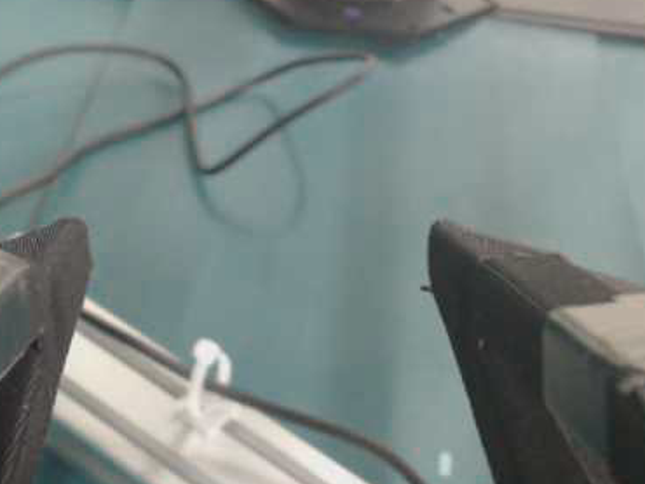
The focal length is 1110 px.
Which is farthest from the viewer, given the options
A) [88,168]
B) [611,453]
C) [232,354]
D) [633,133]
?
[633,133]

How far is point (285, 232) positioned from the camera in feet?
1.965

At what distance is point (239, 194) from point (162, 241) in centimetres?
5.8

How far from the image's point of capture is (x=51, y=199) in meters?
0.598

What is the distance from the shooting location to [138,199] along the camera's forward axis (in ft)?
1.984

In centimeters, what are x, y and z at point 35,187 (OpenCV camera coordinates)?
(-15.7, -3.0, 60.4)

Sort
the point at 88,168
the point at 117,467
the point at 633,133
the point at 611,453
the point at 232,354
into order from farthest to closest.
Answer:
the point at 633,133 → the point at 88,168 → the point at 232,354 → the point at 117,467 → the point at 611,453

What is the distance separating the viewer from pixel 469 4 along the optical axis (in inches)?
30.07

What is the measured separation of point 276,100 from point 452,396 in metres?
0.240

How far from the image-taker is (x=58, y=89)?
2.212ft

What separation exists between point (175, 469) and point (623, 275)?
284 millimetres

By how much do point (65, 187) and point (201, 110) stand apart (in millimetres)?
105

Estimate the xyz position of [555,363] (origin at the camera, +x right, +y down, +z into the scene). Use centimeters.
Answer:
(2.3, 1.2, 10.9)

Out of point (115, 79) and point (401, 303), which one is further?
point (115, 79)

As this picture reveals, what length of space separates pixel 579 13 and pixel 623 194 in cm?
18.9

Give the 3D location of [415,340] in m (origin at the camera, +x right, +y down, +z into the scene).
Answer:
(0.046, 0.049, 0.556)

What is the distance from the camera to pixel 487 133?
68.9 centimetres

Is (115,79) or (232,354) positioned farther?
(115,79)

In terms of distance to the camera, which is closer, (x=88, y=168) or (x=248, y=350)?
(x=248, y=350)

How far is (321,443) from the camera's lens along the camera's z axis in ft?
1.639

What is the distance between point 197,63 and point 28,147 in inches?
5.23

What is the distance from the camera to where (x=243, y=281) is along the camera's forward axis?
568mm

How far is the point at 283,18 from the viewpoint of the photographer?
0.735 meters
